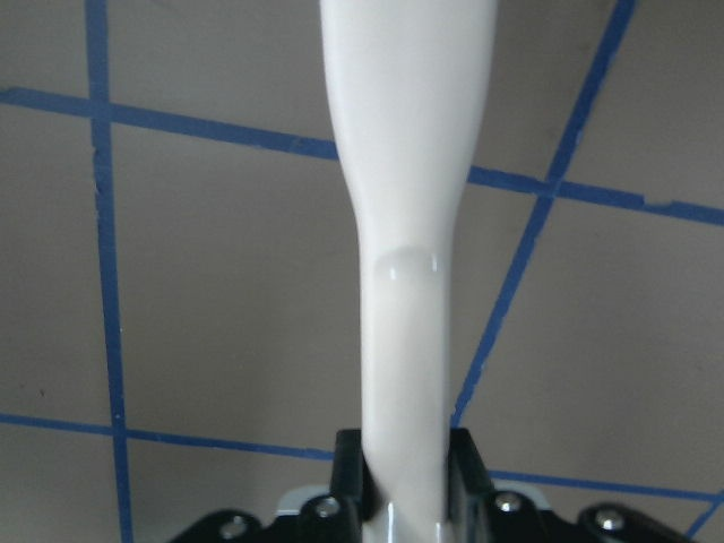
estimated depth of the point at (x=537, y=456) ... 39.9 cm.
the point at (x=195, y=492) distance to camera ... 41.5 cm.
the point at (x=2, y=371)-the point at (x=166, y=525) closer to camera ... The point at (x=2, y=371).
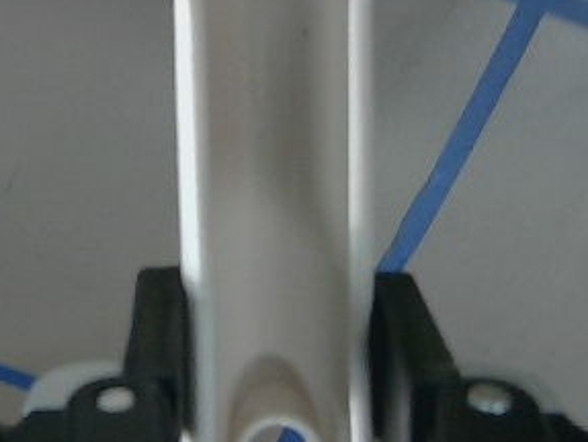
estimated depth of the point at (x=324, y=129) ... 15.2 cm.
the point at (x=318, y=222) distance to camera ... 15.3 cm.
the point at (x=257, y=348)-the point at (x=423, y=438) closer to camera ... The point at (x=423, y=438).
